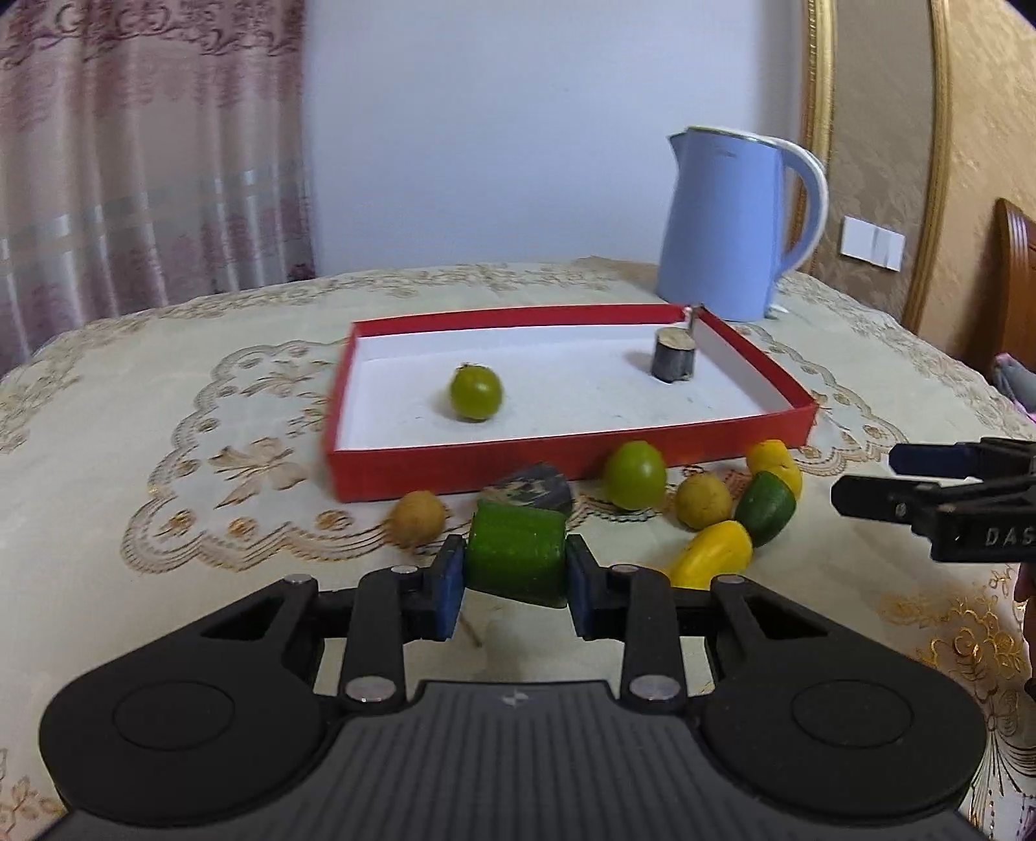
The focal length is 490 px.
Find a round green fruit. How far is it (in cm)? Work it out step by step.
Location: (476, 393)
Endpoints: (472, 422), (478, 365)
Size in pixels = sqrt((478 - 472)^2 + (422 - 365)^2) = 57 px
Physical size: about 3.6 cm
Distance from the camera = focal length * physical size / size in pixels = 490 * 3.6 / 57 = 30.9 cm
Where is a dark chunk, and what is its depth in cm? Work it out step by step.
Location: (535, 488)
Endpoints: (497, 481), (573, 494)
Size in pixels = sqrt((573 - 497)^2 + (494 - 481)^2) = 77 px
Physical size: about 3.6 cm
Distance from the camera = focal length * physical size / size in pixels = 490 * 3.6 / 77 = 22.9 cm
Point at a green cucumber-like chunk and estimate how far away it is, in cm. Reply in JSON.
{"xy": [518, 560], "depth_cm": 13.3}
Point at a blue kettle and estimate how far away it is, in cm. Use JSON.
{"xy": [731, 227], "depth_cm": 47.9}
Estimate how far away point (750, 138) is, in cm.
42.1
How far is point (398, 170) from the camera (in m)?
1.10
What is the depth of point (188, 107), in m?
0.67
